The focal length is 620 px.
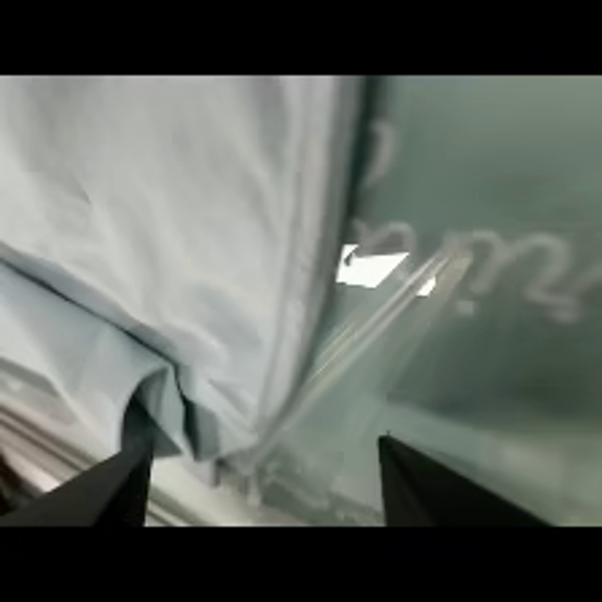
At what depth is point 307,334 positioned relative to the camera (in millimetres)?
171

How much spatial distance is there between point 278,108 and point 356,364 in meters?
0.070

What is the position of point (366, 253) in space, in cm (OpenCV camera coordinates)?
(2.4, -1.9, 14.0)

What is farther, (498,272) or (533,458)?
(533,458)

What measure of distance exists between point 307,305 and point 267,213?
26mm

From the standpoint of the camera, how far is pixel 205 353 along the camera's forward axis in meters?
0.217

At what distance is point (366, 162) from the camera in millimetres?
126

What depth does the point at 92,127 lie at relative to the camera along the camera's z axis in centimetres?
18.1

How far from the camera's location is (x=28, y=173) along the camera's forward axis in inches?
8.56

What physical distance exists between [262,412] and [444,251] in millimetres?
105

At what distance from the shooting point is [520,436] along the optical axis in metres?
0.142

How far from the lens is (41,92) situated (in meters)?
0.186

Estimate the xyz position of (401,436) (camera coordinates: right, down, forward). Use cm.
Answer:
(3.9, 2.8, 17.3)

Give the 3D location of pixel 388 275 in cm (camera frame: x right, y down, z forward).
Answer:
(2.9, -1.4, 14.0)

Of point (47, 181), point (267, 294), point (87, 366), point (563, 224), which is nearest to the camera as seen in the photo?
point (563, 224)

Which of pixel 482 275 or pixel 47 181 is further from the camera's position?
pixel 47 181

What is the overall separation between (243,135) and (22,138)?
0.103 m

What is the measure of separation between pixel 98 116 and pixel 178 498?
221 millimetres

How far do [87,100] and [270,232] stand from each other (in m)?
0.068

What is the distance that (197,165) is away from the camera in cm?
16.1

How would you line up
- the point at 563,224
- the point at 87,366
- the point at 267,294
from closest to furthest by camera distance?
the point at 563,224
the point at 267,294
the point at 87,366

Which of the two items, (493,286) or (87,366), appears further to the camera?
(87,366)

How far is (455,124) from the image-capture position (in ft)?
0.357
